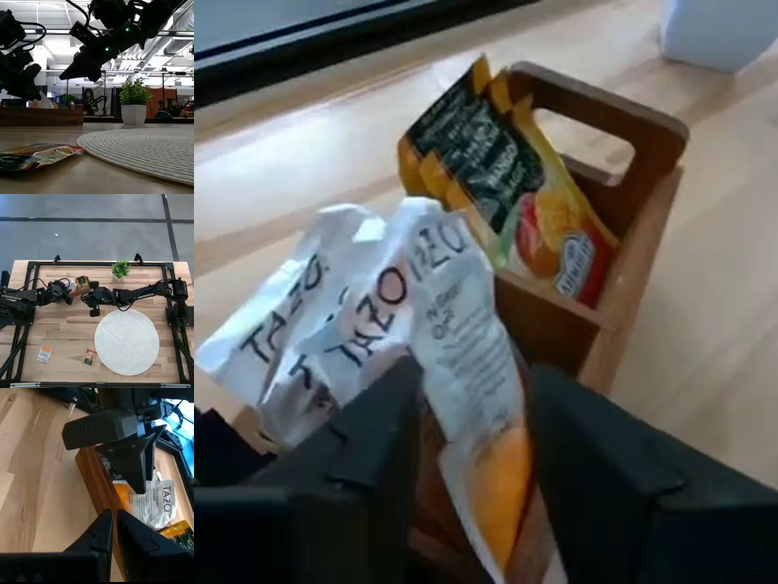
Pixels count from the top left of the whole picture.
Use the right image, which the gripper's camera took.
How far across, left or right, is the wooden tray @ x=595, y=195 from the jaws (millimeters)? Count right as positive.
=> 54
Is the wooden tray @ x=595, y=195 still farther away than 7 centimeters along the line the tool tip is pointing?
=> yes
